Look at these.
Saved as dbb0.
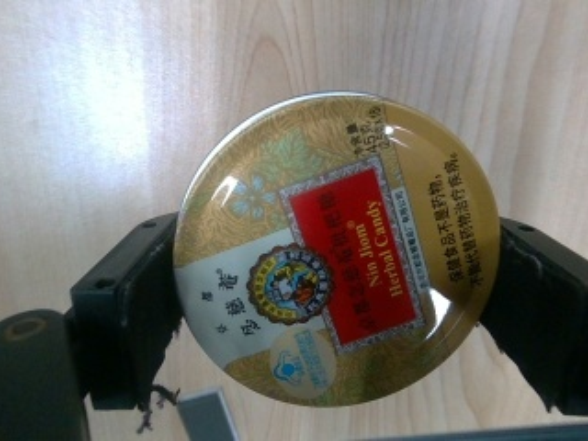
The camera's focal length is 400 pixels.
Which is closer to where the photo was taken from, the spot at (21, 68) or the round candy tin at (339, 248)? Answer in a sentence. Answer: In the depth comparison of the spot at (21, 68) and the round candy tin at (339, 248), the closer one is the round candy tin at (339, 248).
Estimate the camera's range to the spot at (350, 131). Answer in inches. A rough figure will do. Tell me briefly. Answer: The spot at (350, 131) is at a depth of 3in.
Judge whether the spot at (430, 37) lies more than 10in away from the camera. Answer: No.
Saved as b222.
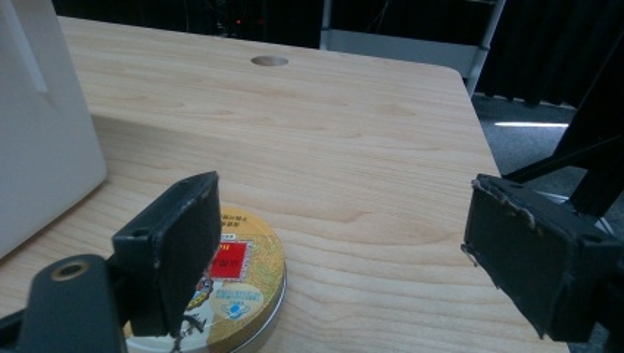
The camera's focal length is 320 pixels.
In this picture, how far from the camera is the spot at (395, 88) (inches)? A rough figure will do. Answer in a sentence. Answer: The spot at (395, 88) has a depth from the camera of 14in.
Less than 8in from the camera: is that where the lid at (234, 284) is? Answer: Yes.
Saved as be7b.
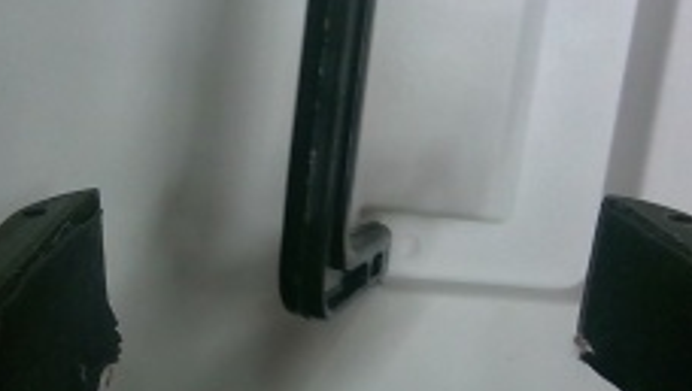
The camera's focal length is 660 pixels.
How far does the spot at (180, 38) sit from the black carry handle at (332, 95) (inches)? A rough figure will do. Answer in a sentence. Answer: A string stretched from the black carry handle at (332, 95) to the spot at (180, 38) would measure 2in.
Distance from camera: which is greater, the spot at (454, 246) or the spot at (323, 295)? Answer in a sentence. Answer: As for the spot at (454, 246) and the spot at (323, 295), the farther away is the spot at (454, 246).
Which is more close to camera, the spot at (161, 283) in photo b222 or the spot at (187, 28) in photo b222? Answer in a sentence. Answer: The nearer to the camera, of the spot at (161, 283) in photo b222 and the spot at (187, 28) in photo b222, is the spot at (161, 283) in photo b222.
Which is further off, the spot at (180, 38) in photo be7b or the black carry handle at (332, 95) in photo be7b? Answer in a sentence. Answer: When the spot at (180, 38) in photo be7b and the black carry handle at (332, 95) in photo be7b are compared by camera distance, the farther is the spot at (180, 38) in photo be7b.
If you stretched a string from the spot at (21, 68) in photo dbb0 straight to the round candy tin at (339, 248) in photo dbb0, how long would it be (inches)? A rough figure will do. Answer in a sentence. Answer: The distance of the spot at (21, 68) in photo dbb0 from the round candy tin at (339, 248) in photo dbb0 is about 5in.
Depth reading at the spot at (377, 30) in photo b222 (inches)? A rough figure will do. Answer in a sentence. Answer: The spot at (377, 30) in photo b222 lies at roughly 56in from the camera.
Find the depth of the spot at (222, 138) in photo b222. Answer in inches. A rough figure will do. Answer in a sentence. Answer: The distance from the camera to the spot at (222, 138) in photo b222 is 10in.
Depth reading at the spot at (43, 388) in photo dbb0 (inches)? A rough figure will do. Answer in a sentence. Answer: The z-distance from the camera to the spot at (43, 388) in photo dbb0 is 2in.
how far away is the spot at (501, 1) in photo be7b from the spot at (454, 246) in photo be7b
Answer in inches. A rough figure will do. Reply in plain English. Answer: Straight-line distance, the spot at (454, 246) in photo be7b to the spot at (501, 1) in photo be7b: 2in.
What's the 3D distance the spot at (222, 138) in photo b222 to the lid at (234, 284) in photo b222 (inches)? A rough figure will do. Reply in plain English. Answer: Straight-line distance, the spot at (222, 138) in photo b222 to the lid at (234, 284) in photo b222: 6in.
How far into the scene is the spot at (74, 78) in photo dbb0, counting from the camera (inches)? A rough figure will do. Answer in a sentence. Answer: The picture puts the spot at (74, 78) in photo dbb0 at a depth of 6in.
